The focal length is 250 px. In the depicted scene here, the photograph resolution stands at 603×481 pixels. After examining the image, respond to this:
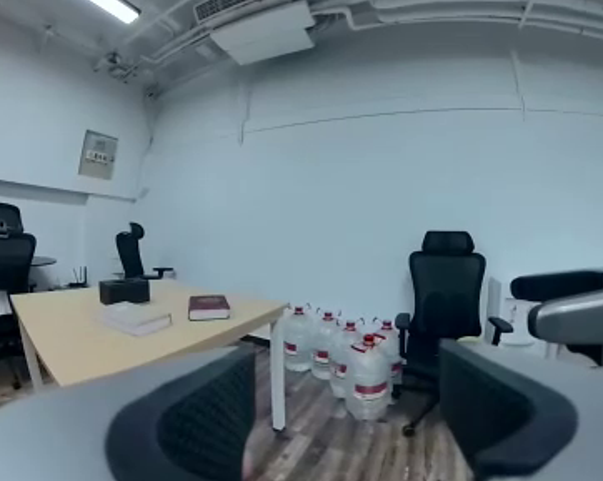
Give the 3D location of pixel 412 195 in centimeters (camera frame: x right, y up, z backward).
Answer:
(82.6, 33.6, -173.6)

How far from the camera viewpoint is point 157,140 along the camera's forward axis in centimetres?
317.7

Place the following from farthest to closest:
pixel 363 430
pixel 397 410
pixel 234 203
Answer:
pixel 234 203
pixel 397 410
pixel 363 430

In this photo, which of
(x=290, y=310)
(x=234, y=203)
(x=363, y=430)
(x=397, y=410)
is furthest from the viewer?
(x=234, y=203)

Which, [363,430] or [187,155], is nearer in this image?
[363,430]

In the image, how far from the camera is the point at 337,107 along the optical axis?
2.012 metres

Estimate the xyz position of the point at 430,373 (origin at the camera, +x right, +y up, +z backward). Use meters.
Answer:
(0.667, -0.737, -1.161)

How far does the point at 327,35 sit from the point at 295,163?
141.4cm

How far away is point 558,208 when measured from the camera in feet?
4.019

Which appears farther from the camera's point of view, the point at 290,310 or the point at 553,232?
the point at 290,310

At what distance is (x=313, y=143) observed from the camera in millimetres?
2112

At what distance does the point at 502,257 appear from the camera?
4.719ft

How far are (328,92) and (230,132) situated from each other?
1.136 metres

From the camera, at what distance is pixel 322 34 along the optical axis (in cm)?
209.4

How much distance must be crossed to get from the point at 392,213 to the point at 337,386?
51.36 inches

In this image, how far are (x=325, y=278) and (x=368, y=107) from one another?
1.496 metres

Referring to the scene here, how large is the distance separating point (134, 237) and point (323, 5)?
2.790 meters

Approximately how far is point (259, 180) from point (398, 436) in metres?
2.254

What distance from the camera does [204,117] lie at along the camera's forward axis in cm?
275.8

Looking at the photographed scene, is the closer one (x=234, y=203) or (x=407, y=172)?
(x=407, y=172)

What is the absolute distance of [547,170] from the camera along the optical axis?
1.255 metres

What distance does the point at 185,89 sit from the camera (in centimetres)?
296.7

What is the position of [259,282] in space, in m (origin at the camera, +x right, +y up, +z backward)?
(-0.398, -0.389, -2.361)
